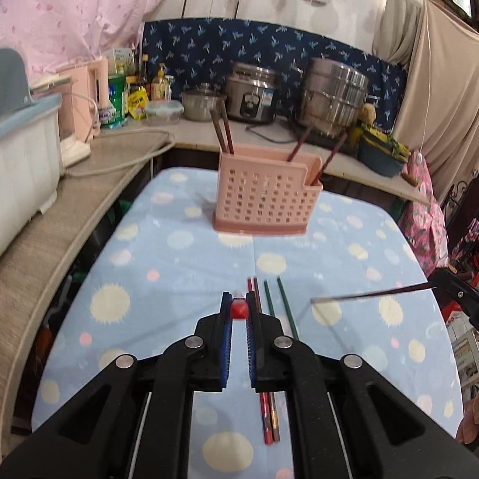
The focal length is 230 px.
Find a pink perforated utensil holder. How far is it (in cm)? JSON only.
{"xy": [265, 195], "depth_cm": 37.1}
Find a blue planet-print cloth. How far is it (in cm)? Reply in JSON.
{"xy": [163, 273], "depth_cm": 32.7}
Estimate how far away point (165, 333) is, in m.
0.260
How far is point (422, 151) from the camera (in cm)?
93.1
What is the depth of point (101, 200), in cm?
33.2
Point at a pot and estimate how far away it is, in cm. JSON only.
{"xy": [198, 102], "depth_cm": 75.5}
